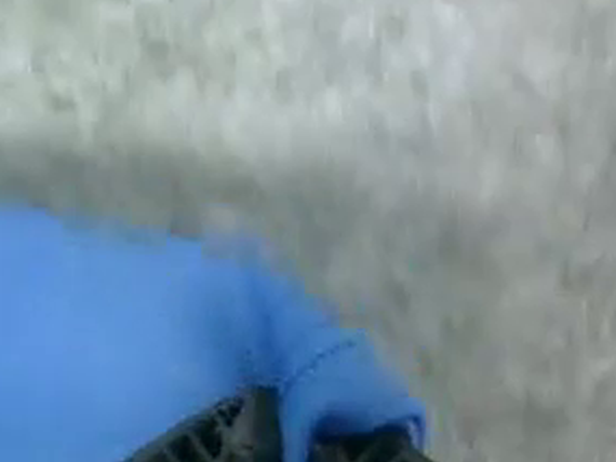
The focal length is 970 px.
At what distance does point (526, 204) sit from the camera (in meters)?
0.171

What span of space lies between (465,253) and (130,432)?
0.065m

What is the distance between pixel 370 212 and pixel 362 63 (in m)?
0.026

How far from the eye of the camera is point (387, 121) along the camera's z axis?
0.169 metres

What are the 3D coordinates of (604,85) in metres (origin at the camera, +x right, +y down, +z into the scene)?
(0.054, -0.026, 0.175)

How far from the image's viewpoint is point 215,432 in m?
0.124

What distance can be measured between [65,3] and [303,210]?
0.168ft

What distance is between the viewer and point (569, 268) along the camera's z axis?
0.172 m

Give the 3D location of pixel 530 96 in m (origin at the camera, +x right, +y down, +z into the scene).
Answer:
(0.040, -0.024, 0.173)

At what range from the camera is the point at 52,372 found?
138mm

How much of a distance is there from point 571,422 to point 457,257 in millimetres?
36

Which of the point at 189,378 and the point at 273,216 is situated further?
the point at 273,216

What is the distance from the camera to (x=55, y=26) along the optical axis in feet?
0.532

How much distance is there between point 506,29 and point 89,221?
8.0cm

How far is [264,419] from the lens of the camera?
0.415ft

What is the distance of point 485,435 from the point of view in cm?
16.8

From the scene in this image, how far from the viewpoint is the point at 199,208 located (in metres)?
0.164

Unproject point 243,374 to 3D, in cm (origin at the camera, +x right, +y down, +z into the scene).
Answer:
(-0.9, 2.1, 13.9)

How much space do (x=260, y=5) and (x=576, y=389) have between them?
0.285 ft

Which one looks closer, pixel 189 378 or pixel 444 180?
pixel 189 378

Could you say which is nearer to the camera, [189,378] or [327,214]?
[189,378]
